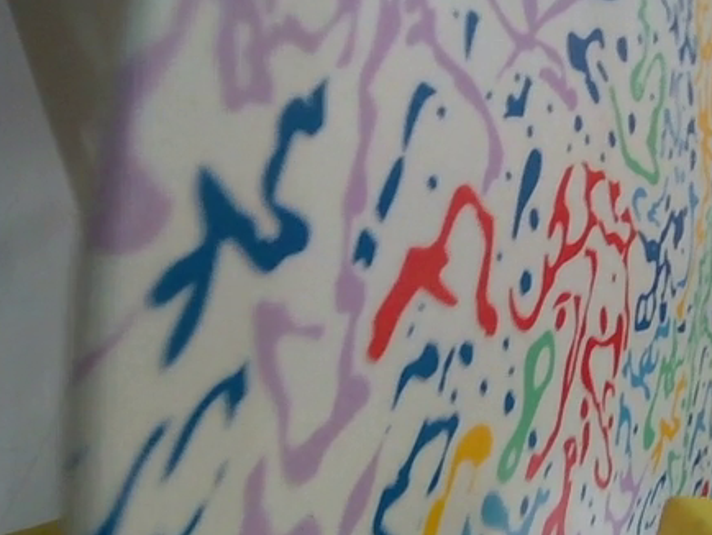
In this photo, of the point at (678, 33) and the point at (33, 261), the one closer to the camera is the point at (678, 33).
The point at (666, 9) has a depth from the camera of eleven centimetres.
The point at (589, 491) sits ten centimetres from the camera.
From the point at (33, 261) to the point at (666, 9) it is forty-two centimetres.
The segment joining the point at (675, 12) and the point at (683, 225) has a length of four centimetres.
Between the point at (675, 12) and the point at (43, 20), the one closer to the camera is the point at (675, 12).
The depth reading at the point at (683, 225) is thirteen centimetres.
